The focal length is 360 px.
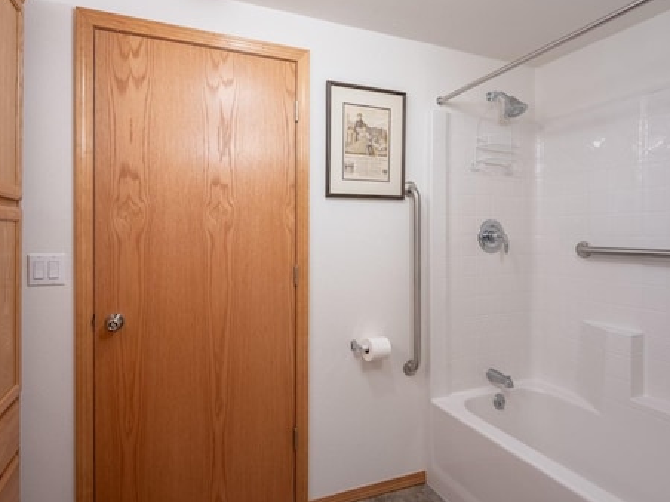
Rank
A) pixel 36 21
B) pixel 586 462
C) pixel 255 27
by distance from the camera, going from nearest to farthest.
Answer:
pixel 36 21
pixel 255 27
pixel 586 462

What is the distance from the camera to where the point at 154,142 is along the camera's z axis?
1.32 m

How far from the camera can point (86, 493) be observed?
130 centimetres

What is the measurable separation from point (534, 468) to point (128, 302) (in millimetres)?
1645

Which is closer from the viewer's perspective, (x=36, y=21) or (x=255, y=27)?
(x=36, y=21)

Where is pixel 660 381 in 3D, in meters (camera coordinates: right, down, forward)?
(1.43, 0.57, 1.82)

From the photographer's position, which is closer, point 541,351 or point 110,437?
point 110,437

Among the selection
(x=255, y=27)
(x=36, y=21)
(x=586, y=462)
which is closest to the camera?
(x=36, y=21)

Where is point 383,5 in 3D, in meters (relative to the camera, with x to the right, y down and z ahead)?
(0.20, -1.08, 1.54)

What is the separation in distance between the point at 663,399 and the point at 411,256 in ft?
4.03

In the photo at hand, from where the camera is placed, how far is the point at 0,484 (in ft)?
3.31

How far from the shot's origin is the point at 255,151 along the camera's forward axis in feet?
4.92

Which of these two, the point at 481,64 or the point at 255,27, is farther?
the point at 481,64

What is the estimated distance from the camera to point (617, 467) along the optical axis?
1867 mm

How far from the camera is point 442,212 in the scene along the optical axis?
1.98m

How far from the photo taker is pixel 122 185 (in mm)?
1289

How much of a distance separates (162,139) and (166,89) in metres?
0.20

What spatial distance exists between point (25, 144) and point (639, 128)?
8.58 feet

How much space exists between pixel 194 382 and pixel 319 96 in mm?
1367

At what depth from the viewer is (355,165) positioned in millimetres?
1724

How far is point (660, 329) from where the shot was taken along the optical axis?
181 cm

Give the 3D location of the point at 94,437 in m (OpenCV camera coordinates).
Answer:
(-0.91, 0.70, 1.31)

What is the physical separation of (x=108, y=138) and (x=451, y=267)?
1728 mm
